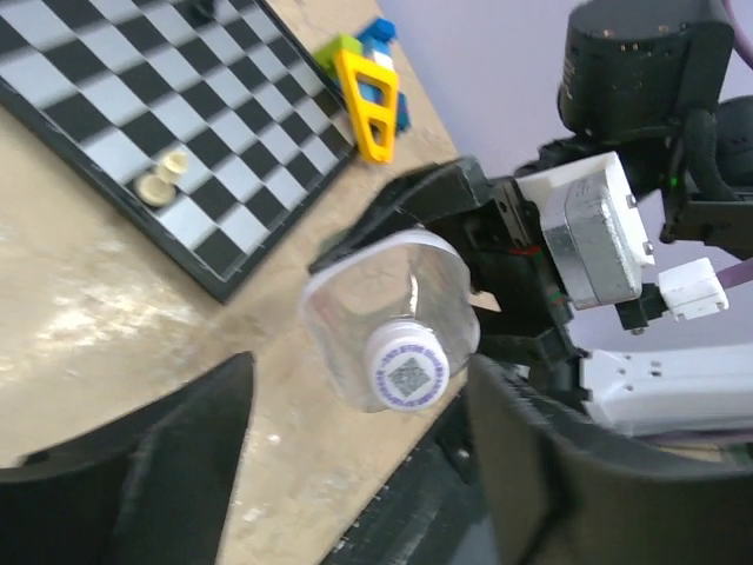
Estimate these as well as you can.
If the bottle located at [374, 356] and the white cap located at [406, 361] were each laid flat in a case, which would need the shorter case, the bottle located at [374, 356] or the white cap located at [406, 361]? The white cap
Claim one says the white cap located at [406, 361] is the smaller object; claim two says the bottle located at [374, 356] is the smaller object. Which is wrong, claim one or claim two? Claim two
